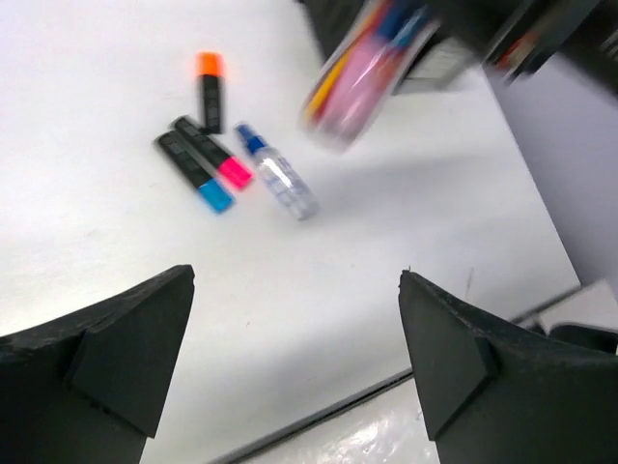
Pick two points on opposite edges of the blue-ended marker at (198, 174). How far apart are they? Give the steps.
Physical size ≈ 10.5 cm
Edges: (163, 135), (227, 207)
Size in pixels = √((227 − 163)² + (207 − 135)²) = 96 px
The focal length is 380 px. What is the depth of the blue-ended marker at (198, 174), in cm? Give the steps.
Distance = focal length × physical size / size in pixels = 380 × 10.5 / 96 = 41.6 cm
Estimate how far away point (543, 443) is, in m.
0.06
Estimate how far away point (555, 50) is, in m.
0.17
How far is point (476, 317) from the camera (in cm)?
9.4
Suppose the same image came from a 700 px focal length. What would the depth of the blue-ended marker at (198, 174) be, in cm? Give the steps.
Distance = focal length × physical size / size in pixels = 700 × 10.5 / 96 = 76.6 cm
